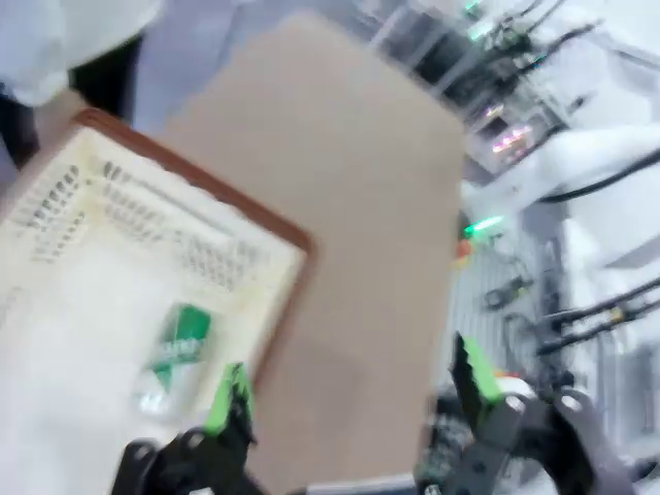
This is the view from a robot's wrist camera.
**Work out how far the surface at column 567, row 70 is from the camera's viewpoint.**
2.143 m

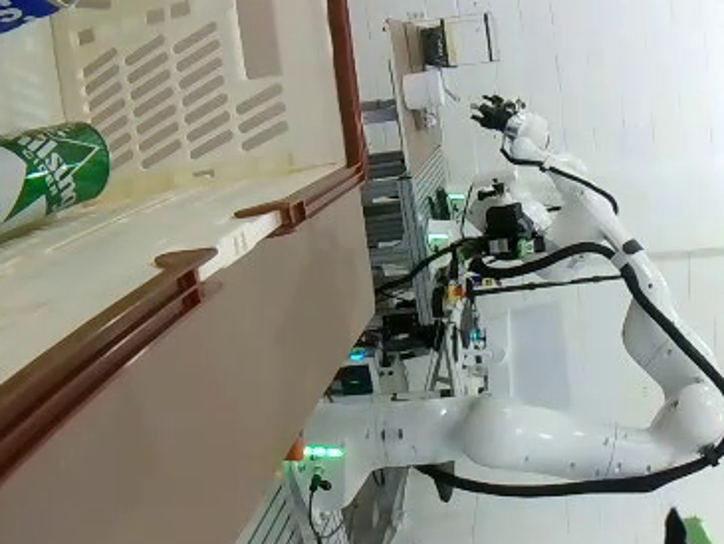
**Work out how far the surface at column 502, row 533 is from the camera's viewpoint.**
4.164 m

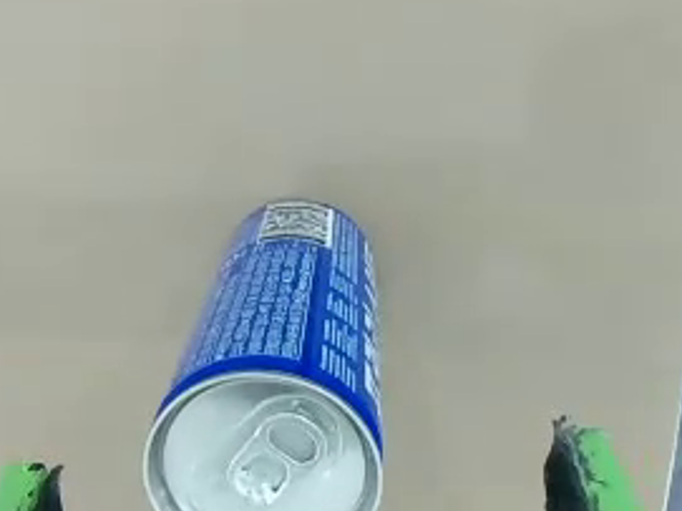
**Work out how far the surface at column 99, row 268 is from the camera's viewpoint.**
0.331 m

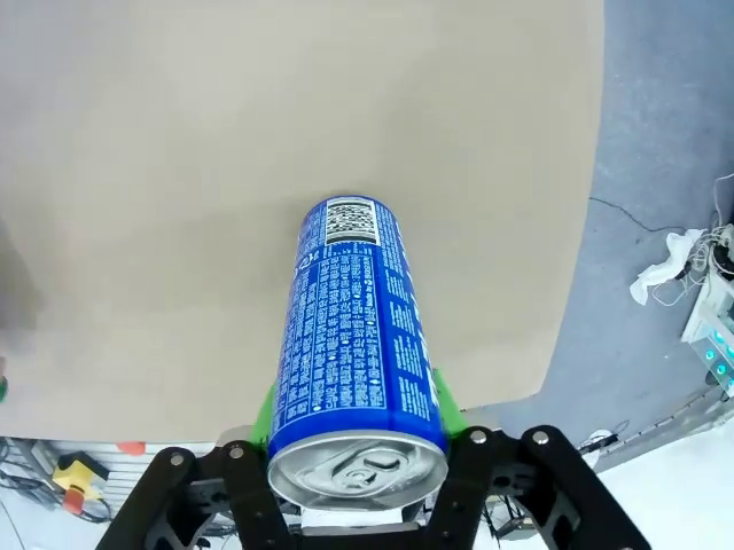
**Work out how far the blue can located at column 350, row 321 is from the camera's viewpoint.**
0.146 m

